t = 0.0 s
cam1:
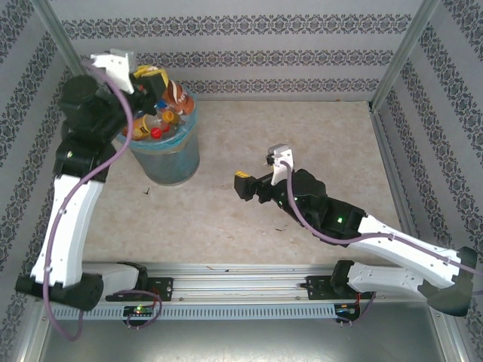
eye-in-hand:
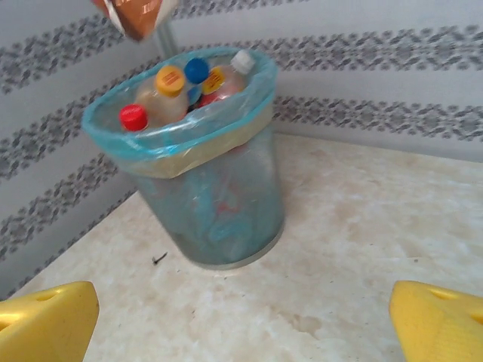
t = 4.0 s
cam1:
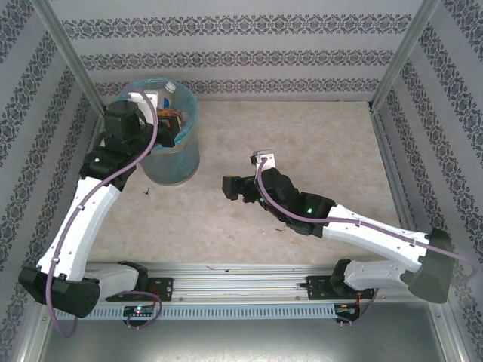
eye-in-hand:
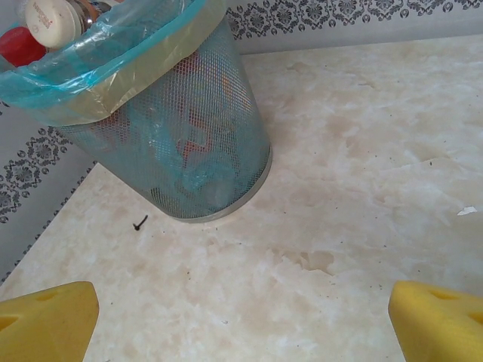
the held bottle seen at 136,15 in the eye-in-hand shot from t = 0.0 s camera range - 213 mm
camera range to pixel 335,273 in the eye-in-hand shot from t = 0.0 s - 446 mm
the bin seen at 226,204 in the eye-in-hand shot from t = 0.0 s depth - 404 mm
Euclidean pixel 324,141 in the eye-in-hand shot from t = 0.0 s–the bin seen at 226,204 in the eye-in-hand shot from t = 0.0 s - 405 mm
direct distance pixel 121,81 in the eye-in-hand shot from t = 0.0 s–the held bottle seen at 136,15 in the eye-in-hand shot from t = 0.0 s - 573 mm
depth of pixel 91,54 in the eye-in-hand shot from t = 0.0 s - 654 mm
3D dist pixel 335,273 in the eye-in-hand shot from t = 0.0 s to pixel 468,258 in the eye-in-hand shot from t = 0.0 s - 184 mm
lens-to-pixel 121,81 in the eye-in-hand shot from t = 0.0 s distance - 726 mm
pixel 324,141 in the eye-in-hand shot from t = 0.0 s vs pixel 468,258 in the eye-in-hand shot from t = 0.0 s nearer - pixel 468,258 in the eye-in-hand shot from t = 0.0 s
